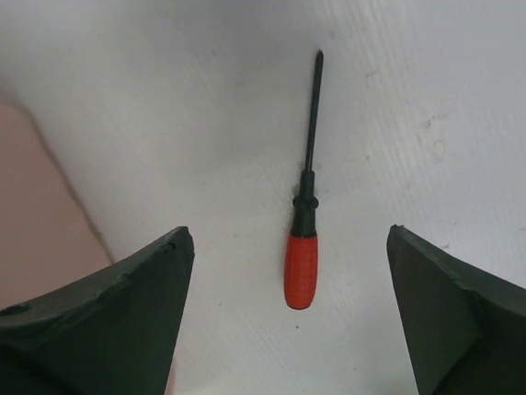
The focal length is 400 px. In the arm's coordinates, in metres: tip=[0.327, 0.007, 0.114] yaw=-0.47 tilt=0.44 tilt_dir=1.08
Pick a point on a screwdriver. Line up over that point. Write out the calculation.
Screwdriver: at (301, 268)
Spot straight below the gripper: (291, 140)
Offset right in the image ~ 0.005 m
Offset up in the image ~ -0.086 m
Image right, in the arm's axes = (cos(yaw), sin(yaw)) = (cos(-0.47), sin(-0.47)) = (0.892, -0.453)
Image up, in the arm's axes = (-sin(yaw), cos(yaw)) = (0.453, 0.892)
Move = offset right * image right + offset up * image up = 0.005 * (0.892, -0.453) + (-0.086) * (0.453, 0.892) = (-0.034, -0.079) m
Target = tip + move = (0.327, 0.007) + (-0.034, -0.079) = (0.293, -0.072) m
Length of the move = sqrt((-0.034)**2 + (-0.079)**2) = 0.086 m
Lined up already (within 0.02 m)? 0.086 >= 0.02, so no
